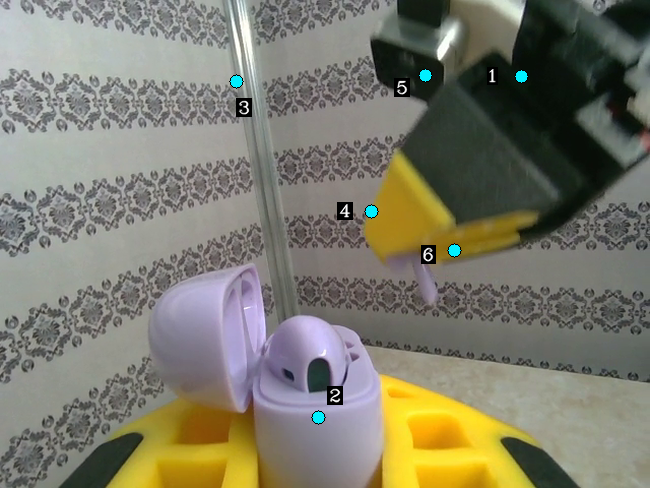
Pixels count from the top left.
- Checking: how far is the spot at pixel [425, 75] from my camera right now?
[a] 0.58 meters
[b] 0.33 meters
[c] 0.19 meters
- c
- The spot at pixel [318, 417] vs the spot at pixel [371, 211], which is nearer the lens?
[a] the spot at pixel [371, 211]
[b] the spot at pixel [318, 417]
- b
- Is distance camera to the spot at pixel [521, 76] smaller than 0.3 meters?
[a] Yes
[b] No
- a
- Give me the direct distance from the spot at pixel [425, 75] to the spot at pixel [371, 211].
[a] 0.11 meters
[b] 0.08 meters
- b
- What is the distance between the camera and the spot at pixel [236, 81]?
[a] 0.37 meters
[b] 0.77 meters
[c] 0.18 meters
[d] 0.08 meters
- b
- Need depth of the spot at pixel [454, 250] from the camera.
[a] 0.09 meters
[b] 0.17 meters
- b
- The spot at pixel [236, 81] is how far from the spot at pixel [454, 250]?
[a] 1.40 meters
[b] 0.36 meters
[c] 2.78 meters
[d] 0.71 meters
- d
